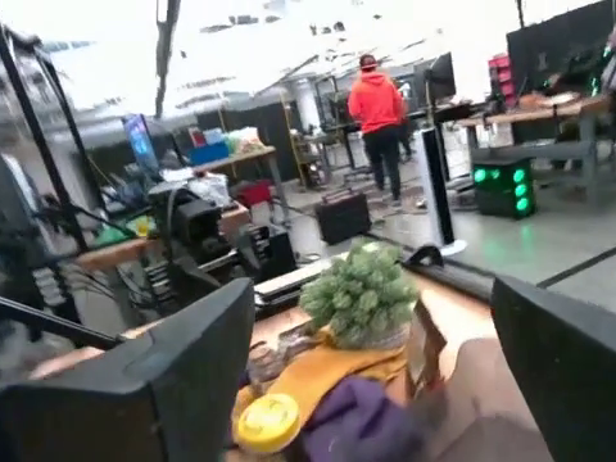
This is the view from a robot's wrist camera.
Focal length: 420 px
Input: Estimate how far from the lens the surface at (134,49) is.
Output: 437.8 centimetres
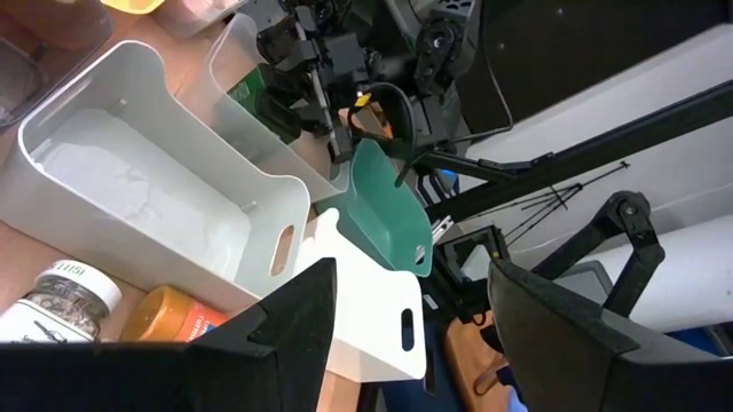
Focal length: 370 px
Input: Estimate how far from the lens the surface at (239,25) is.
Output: 42.1 centimetres
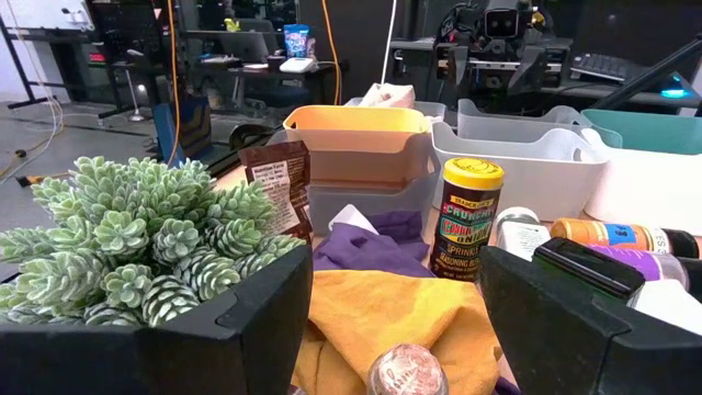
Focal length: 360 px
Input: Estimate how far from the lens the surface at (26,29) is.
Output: 321.1 centimetres
